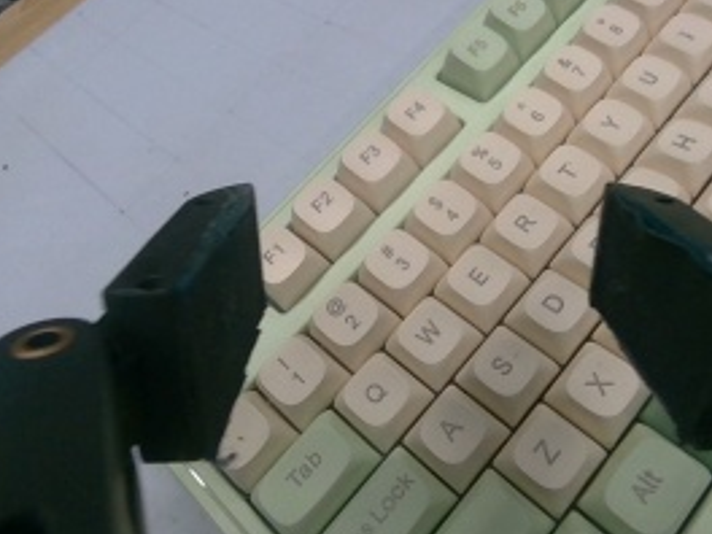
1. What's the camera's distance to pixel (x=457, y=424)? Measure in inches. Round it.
5
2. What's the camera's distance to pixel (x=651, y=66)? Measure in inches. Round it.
6
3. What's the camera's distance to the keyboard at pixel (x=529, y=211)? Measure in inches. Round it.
6
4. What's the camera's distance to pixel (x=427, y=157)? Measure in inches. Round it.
7
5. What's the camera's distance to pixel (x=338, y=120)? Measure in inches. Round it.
9
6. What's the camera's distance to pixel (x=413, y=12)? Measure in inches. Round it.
10
